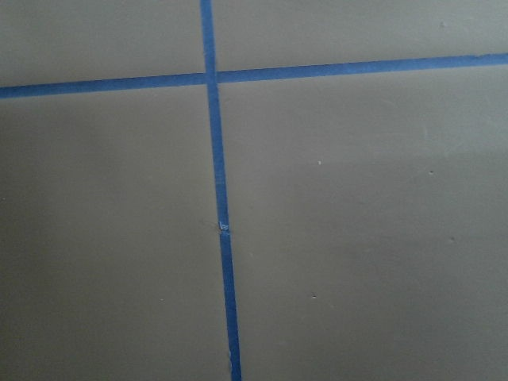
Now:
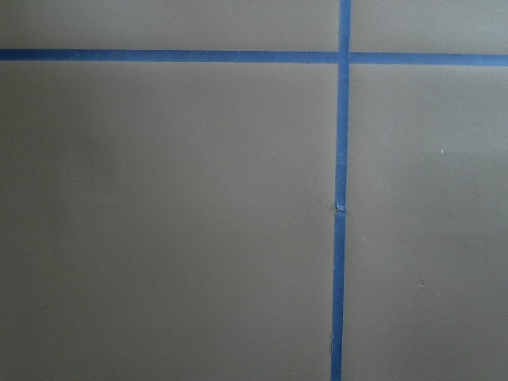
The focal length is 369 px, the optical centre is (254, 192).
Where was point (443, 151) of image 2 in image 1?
[320, 162]
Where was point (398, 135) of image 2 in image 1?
[274, 150]
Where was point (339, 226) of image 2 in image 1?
[224, 245]
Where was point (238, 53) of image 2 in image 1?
[106, 82]
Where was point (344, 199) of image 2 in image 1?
[226, 218]
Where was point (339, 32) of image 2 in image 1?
[204, 53]
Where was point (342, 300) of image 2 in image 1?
[235, 318]
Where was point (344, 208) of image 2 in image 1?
[227, 227]
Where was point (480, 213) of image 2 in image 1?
[364, 220]
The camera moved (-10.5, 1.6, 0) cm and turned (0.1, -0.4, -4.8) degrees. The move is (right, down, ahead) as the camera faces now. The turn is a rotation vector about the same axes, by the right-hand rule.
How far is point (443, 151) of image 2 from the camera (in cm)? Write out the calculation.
Match in image 1: (320, 162)
Lens distortion: small
Corrected for the turn = (320, 162) rotated by (-0.1, 0.4, 4.8) degrees = (325, 168)
Parallax in x = 325 − 443 = -118 px
Pixels from centre = 325 − 254 = 71 px
Depth = (focal length × move right − pixels from centre × move ahead) ÷ parallax = (369 × (-10.5) − 71 × 0) ÷ (-118) = (-3874.5 − 0) ÷ (-118) = -3874.5 ÷ (-118) = 32.8 cm
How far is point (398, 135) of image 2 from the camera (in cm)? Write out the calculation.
Match in image 1: (274, 150)
Lens distortion: small
Corrected for the turn = (274, 150) rotated by (-0.1, 0.4, 4.8) degrees = (280, 153)
Parallax in x = 280 − 398 = -118 px
Pixels from centre = 280 − 254 = 26 px
Depth = (focal length × move right − pixels from centre × move ahead) ÷ parallax = (369 × (-10.5) − 26 × 0) ÷ (-118) = (-3874.5 − 0) ÷ (-118) = -3874.5 ÷ (-118) = 32.8 cm
